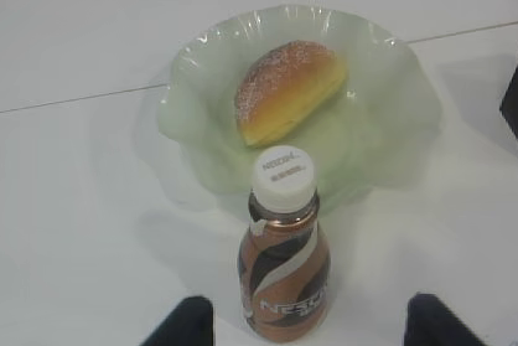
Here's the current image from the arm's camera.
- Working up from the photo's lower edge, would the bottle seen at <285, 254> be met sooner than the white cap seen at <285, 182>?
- yes
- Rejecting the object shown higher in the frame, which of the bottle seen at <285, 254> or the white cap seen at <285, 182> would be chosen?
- the bottle
